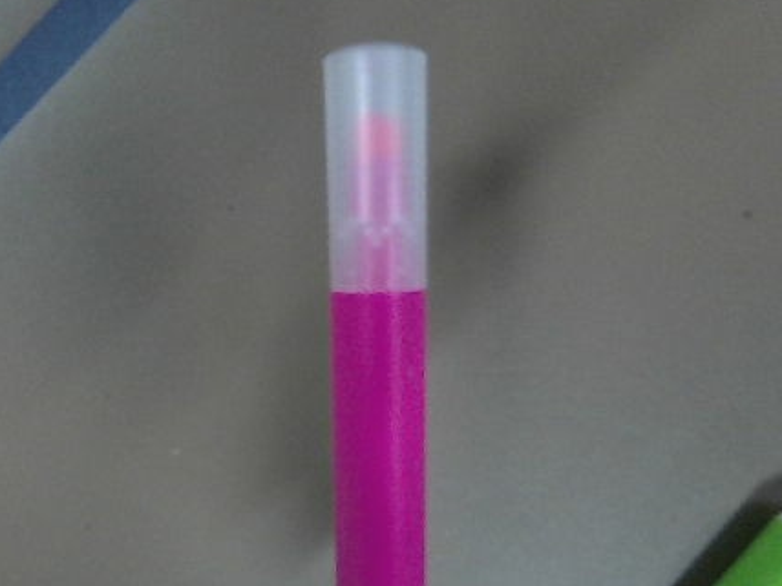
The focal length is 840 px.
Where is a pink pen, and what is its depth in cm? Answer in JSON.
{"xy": [377, 177], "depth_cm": 12.8}
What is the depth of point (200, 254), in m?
0.174
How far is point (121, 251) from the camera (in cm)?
17.4
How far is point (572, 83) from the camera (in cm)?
16.2
